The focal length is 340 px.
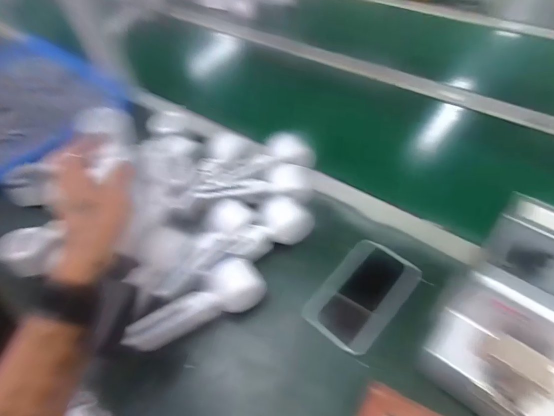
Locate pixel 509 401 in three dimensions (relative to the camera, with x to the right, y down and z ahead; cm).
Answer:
(20.3, 16.8, 30.0)

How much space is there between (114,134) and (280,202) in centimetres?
26.7

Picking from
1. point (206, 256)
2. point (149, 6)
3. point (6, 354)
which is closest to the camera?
point (6, 354)

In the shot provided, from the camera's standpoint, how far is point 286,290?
0.460 meters

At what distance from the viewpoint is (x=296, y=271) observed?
478 mm

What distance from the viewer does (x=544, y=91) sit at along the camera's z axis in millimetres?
1203

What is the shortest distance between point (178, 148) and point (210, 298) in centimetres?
25.4

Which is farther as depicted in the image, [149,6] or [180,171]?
[149,6]

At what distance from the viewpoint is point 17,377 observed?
287 millimetres

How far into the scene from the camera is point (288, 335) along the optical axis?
420 millimetres

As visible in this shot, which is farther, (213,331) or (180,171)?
(180,171)

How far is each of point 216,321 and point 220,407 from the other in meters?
0.094

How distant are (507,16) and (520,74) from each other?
20.9 centimetres

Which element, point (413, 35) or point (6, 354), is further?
point (413, 35)

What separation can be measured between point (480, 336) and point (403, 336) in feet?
0.324

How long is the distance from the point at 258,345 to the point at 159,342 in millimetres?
118

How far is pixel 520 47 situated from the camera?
120.7 centimetres

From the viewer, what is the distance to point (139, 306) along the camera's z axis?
417mm

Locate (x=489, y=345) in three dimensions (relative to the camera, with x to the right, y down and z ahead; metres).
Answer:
(0.200, 0.129, 0.323)

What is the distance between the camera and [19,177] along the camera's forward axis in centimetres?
54.5

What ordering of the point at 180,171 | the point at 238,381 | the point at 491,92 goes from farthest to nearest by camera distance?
1. the point at 491,92
2. the point at 180,171
3. the point at 238,381

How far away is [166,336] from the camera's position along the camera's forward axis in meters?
0.409

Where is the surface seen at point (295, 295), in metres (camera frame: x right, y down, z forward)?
(0.024, 0.116, 0.456)
